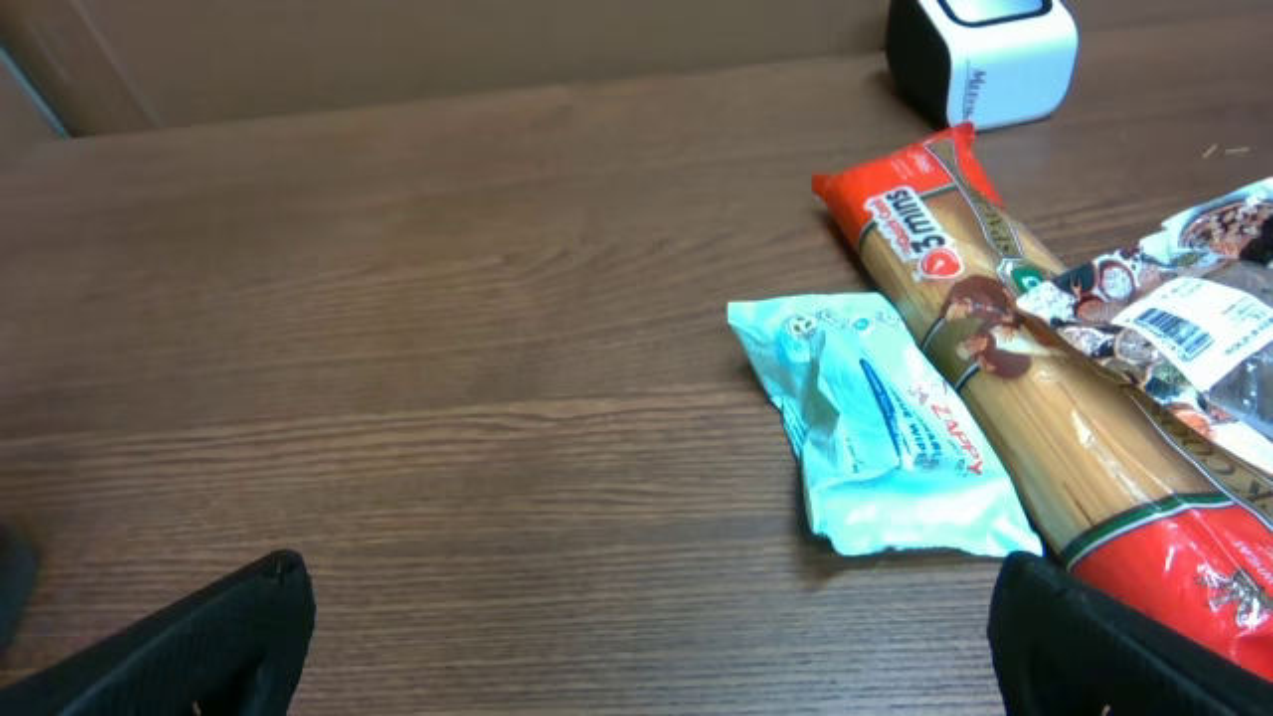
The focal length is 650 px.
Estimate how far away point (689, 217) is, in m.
0.409
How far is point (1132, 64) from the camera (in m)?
0.497
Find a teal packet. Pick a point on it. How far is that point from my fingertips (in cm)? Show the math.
Where the fingertips would meet: at (632, 589), depth: about 9.5 cm
Teal packet: at (908, 486), depth: about 23.5 cm
Forward = object depth - fingertip depth = 23.5 - 9.5 = 14.0 cm
Right of the fingertips: about 9.9 cm
Down from the fingertips: about 1.2 cm
Straight-line distance = sqrt(forward^2 + right^2 + down^2) = sqrt(14.0^2 + 9.9^2 + 1.2^2) = 17.2 cm
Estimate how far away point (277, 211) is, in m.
0.468
